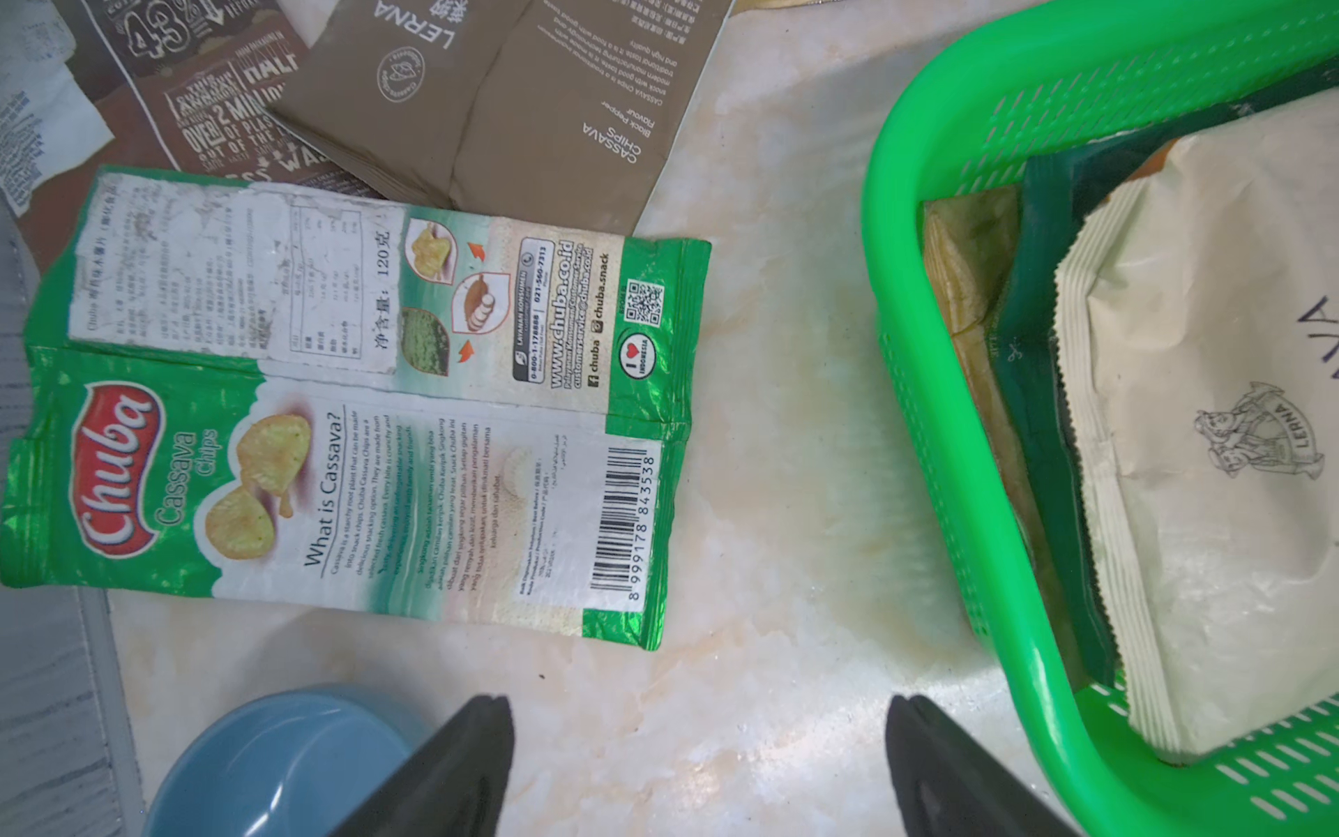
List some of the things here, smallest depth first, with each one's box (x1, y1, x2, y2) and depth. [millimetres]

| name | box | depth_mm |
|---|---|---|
| dark green snack bag | [988, 59, 1339, 686] | 157 |
| green plastic basket | [863, 0, 1339, 837] | 158 |
| tan snack bag | [923, 186, 1087, 689] | 197 |
| blue bowl | [144, 685, 430, 837] | 211 |
| cream snack bag | [0, 170, 709, 649] | 215 |
| dark brown snack bag | [272, 0, 730, 235] | 222 |
| dark brown snack bag | [19, 0, 372, 270] | 235 |

